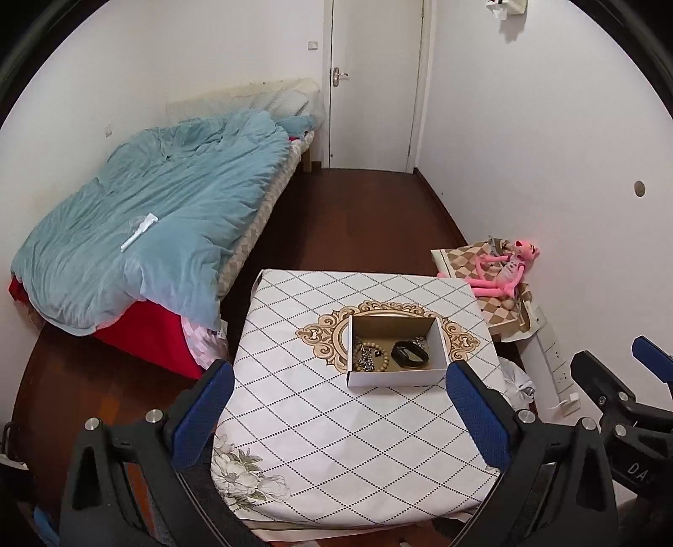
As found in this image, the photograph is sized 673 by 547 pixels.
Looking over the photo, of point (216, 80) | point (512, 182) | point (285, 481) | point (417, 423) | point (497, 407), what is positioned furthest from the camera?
point (216, 80)

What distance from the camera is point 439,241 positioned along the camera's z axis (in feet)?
5.244

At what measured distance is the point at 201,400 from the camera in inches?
3.08

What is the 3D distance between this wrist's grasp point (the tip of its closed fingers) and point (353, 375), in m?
0.310

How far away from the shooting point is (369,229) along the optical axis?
1.637 meters

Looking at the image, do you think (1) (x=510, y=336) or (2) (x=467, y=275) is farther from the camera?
(2) (x=467, y=275)

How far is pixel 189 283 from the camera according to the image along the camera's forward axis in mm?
496

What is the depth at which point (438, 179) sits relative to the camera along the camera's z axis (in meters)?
1.833

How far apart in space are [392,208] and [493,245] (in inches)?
38.41

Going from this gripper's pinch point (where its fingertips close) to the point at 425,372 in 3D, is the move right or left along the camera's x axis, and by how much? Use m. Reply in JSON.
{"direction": "right", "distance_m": 0.150}

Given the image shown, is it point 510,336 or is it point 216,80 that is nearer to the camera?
point 510,336

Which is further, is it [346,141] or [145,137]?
[346,141]

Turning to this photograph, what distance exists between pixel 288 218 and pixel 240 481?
63.42 inches

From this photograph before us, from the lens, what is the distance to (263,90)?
171.3cm

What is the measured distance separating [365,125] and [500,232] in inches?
66.38

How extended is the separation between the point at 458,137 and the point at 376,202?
817mm

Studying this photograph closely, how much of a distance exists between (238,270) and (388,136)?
212.7 cm

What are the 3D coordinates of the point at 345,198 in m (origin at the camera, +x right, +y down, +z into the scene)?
(0.060, -0.682, 1.948)

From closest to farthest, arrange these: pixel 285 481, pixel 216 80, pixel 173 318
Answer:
1. pixel 285 481
2. pixel 173 318
3. pixel 216 80

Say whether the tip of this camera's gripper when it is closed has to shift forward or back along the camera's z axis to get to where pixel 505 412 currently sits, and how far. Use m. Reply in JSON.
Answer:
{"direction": "back", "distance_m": 0.064}

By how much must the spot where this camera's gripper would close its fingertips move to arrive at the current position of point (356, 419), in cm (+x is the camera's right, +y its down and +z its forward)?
(3.2, 20.0, 28.0)

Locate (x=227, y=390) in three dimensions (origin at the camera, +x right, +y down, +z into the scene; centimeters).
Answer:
(-4.9, 4.6, 10.0)

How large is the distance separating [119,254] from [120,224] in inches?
14.75

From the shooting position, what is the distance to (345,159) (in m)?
2.347

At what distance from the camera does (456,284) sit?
0.658 meters

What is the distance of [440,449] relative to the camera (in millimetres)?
364

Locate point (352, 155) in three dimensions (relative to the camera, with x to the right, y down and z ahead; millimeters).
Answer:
(137, -1280, 2319)
